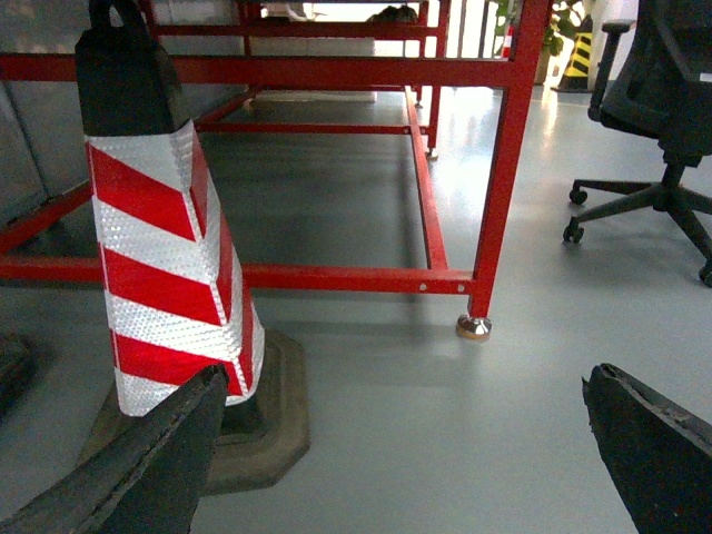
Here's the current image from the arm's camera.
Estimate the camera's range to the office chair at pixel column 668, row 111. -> Roughly 1147 mm
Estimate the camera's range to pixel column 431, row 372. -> Roughly 917 mm
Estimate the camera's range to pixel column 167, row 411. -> Roughly 83 mm
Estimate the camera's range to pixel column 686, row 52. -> Roughly 1111 mm
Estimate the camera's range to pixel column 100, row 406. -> Roughly 825 mm
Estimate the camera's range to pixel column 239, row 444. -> Roughly 724 mm
